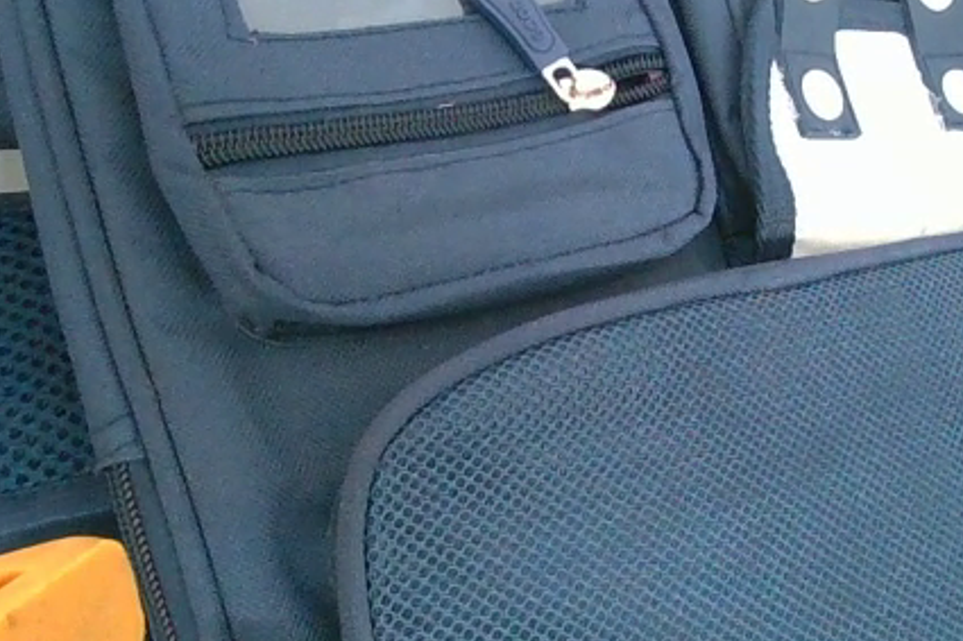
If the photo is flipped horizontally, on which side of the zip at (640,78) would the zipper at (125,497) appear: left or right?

right

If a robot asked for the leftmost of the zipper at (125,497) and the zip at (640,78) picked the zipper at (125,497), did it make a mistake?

no

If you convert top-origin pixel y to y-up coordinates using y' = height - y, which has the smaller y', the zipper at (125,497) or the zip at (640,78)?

the zipper

